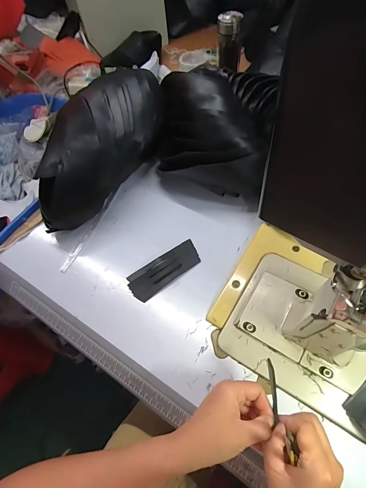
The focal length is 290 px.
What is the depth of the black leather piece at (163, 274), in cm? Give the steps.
Opposite edges: (131, 292), (196, 251)
Physical span ≈ 13.5 cm
Span in the image = √((196 - 131)² + (292 - 251)²) = 77 px
Depth = focal length · physical span / span in the image = 290 · 13.5 / 77 = 50.8 cm
